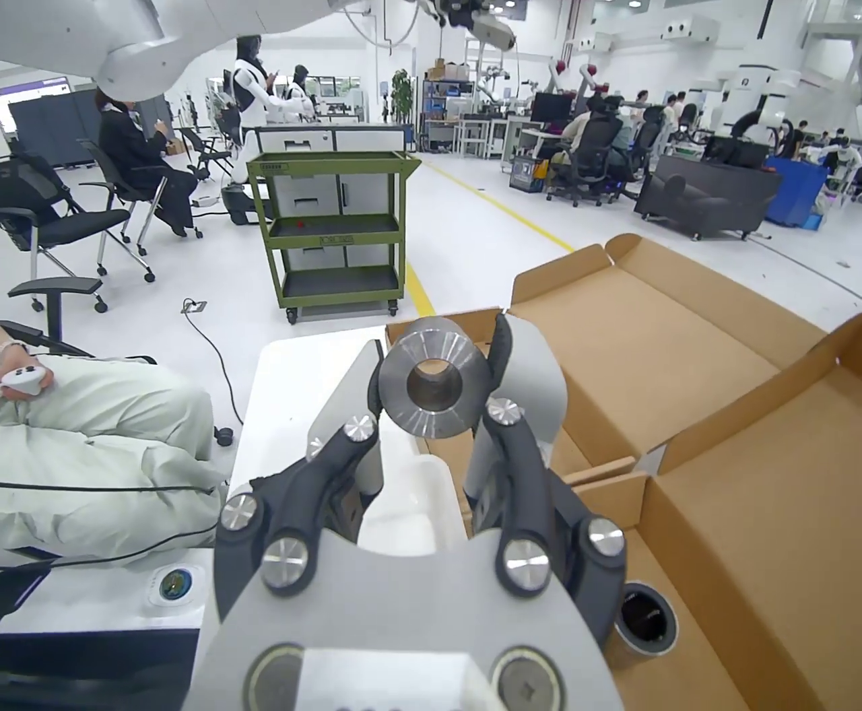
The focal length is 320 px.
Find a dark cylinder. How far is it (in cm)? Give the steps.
Pixel: (644, 621)
Opposite edges: (634, 664), (657, 591)
Apparent size = sqrt((657 - 634)^2 + (664 - 591)^2) = 77 px
Actual size: about 5.4 cm
Depth = focal length * actual size / apparent size = 320 * 5.4 / 77 = 22.4 cm
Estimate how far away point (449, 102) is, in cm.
483.5
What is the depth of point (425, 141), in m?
5.135
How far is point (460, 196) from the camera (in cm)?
355.2
